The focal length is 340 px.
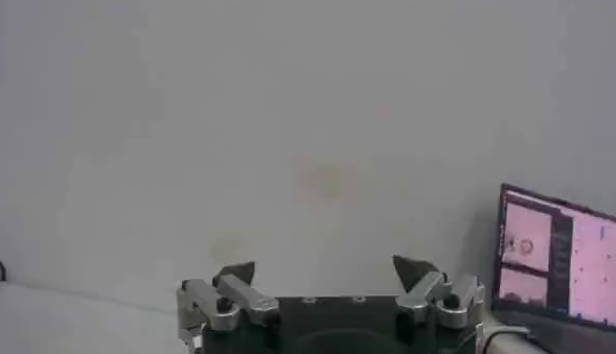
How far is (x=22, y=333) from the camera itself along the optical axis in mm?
468

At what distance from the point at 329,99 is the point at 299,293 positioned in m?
0.39

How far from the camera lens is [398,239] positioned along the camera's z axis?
2.299 feet

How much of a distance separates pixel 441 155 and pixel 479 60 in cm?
22.1

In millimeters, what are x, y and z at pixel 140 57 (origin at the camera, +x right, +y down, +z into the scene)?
(-301, -214, 616)

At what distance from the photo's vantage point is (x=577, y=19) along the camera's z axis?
765 millimetres

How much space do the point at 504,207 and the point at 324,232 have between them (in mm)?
357

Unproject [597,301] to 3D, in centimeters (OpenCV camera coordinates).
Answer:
(59.0, 25.3, 67.6)

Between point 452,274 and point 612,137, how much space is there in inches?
20.02

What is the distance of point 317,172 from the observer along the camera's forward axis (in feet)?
2.20

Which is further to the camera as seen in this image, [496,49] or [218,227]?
[496,49]

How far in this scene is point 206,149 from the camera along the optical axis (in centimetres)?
63.6

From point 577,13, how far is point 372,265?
0.73 meters

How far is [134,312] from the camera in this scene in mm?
593

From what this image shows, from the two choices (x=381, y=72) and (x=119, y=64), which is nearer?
(x=119, y=64)

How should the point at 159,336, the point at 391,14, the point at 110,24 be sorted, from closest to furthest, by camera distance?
the point at 159,336, the point at 110,24, the point at 391,14

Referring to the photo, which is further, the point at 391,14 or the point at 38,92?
the point at 391,14

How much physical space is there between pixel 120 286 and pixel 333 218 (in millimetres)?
413

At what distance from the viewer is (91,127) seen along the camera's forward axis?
611mm

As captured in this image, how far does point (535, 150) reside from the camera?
0.75 metres

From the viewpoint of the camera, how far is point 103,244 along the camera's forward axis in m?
0.61

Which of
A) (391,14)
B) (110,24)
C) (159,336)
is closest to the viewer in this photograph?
(159,336)

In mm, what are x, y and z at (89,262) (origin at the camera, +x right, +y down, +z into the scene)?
(-393, 154, 607)
